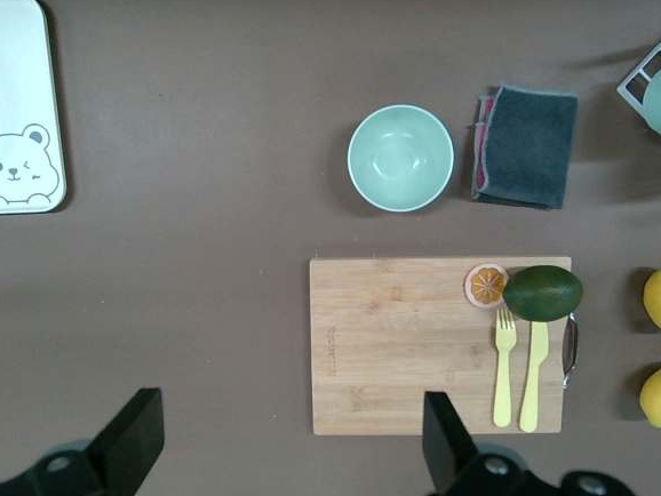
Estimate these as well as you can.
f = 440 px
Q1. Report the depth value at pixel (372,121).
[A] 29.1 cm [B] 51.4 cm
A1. [B]

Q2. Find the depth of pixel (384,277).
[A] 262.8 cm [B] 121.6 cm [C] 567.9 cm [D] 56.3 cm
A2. [D]

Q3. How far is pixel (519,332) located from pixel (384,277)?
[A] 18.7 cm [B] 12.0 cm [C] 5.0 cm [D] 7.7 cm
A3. [A]

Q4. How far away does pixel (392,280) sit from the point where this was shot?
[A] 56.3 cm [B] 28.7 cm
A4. [A]

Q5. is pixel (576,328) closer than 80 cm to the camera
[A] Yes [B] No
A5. [A]

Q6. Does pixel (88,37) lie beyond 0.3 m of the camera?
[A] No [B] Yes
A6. [B]

